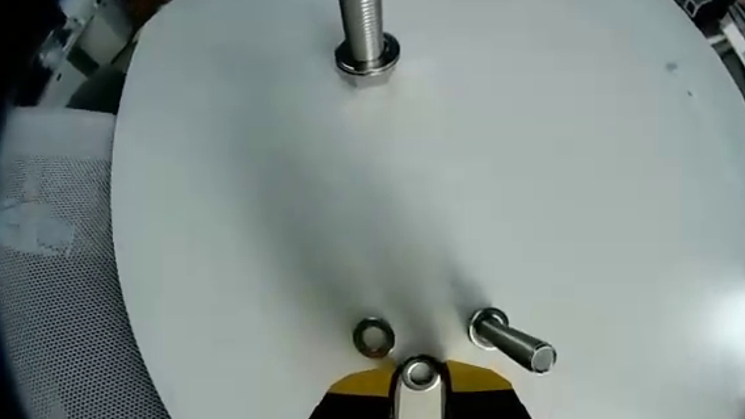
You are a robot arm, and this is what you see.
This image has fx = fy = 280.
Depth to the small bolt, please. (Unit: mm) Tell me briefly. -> Looks like 79mm.
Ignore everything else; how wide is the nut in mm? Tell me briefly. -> 19mm wide.
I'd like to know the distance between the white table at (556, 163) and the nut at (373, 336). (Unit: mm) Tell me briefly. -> Approximately 131mm.
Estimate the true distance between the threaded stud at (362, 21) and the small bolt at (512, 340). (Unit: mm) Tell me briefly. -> Straight line: 139mm.
